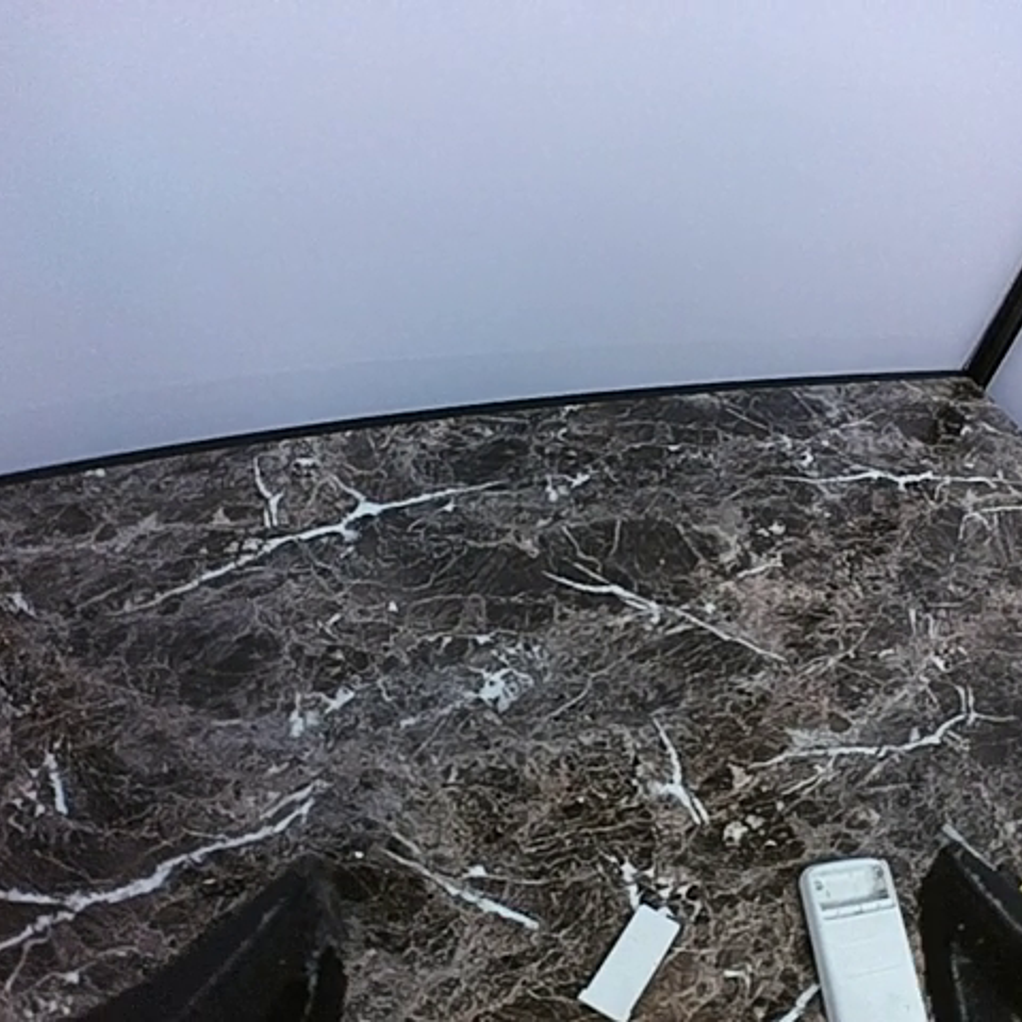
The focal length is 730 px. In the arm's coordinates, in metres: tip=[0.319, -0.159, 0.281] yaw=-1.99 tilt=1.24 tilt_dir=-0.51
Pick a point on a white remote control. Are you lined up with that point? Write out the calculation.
White remote control: at (863, 959)
Going straight down, the gripper lands: below the picture
Error right in the picture ≈ 0.191 m
Error up in the picture ≈ 0.040 m
Picture right, in the arm's axes = (cos(yaw), sin(yaw)) = (cos(-1.99), sin(-1.99)) = (-0.407, -0.913)
Picture up, in the arm's axes = (-sin(yaw), cos(yaw)) = (0.913, -0.407)
Move = error right × picture right + error up × picture up = 0.191 × (-0.407, -0.913) + 0.040 × (0.913, -0.407) = (-0.041, -0.191) m
New position = tip + move = (0.319, -0.159) + (-0.041, -0.191) = (0.278, -0.350) m
Length of the move = √((-0.041)² + (-0.191)²) = 0.195 m
Lined up (within 0.02 m)? 0.195 ≥ 0.02, so no
